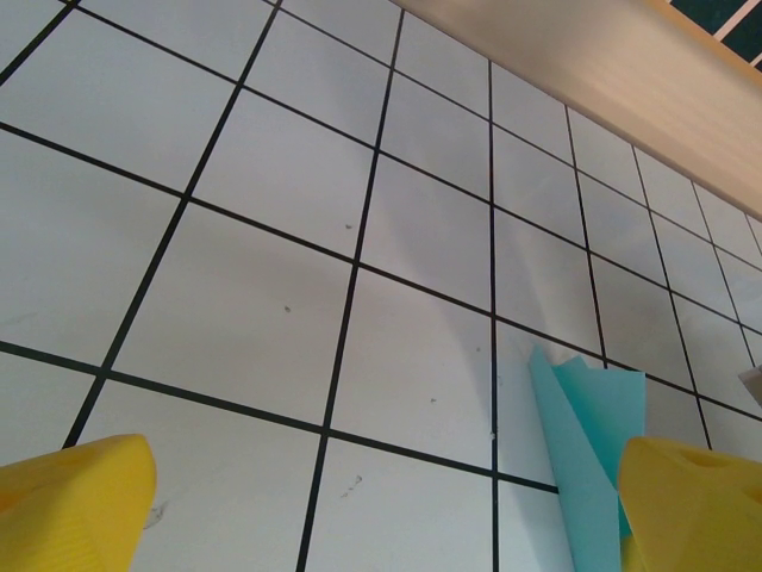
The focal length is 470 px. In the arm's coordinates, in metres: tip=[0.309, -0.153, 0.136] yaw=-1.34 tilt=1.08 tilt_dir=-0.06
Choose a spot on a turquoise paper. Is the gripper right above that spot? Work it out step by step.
Turquoise paper: at (591, 408)
Spot straight below the gripper: (236, 517)
Gap right in the picture ≈ 0.198 m
Gap up in the picture ≈ 0.068 m
Picture right, in the arm's axes = (cos(yaw), sin(yaw)) = (cos(-1.34), sin(-1.34)) = (0.229, -0.973)
Picture up, in the arm's axes = (-sin(yaw), cos(yaw)) = (0.973, 0.229)
Move = gap right × picture right + gap up × picture up = 0.198 × (0.229, -0.973) + 0.068 × (0.973, 0.229) = (0.112, -0.177) m
Goal = tip + move = (0.309, -0.153) + (0.112, -0.177) = (0.421, -0.330) m
Length of the move = √(0.112² + (-0.177)²) = 0.209 m
Lined up (within 0.02 m)? 0.209 ≥ 0.02, so no
